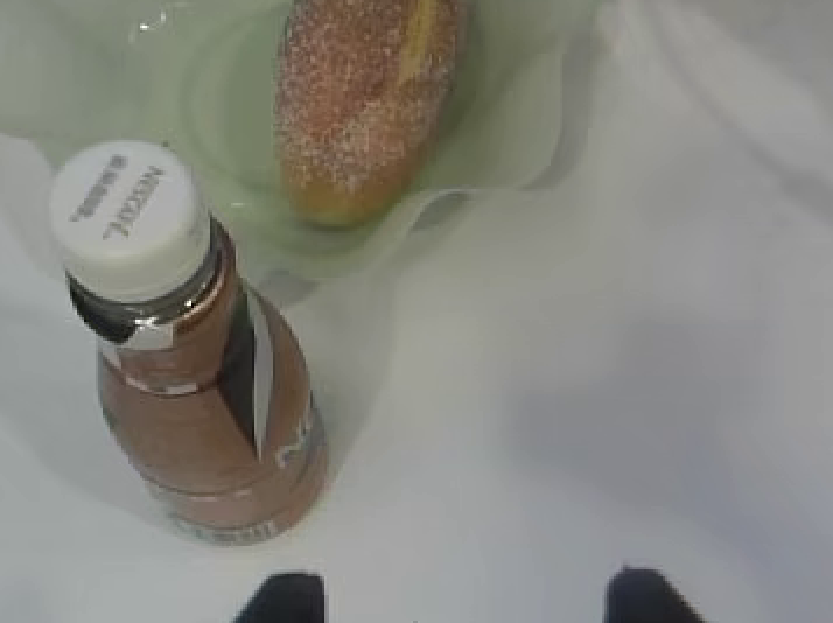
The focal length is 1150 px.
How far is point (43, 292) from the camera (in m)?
0.411
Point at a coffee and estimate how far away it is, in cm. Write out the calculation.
Location: (187, 355)
Edge pixels: (97, 383), (264, 299)
Size in the image = sqrt((264 - 97)^2 + (383 - 299)^2) = 187 px
Real size: about 4.6 cm
Depth = focal length * real size / size in the image = 1150 * 4.6 / 187 = 28.3 cm
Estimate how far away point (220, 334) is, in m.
0.269
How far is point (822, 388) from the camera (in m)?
0.393
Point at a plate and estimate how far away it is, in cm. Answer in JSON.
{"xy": [40, 54], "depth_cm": 40.6}
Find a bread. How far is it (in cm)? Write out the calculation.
Location: (369, 64)
Edge pixels: (277, 62), (444, 107)
Size in the image = sqrt((444 - 277)^2 + (107 - 62)^2) = 173 px
Real size: about 5.8 cm
Depth = focal length * real size / size in the image = 1150 * 5.8 / 173 = 38.6 cm
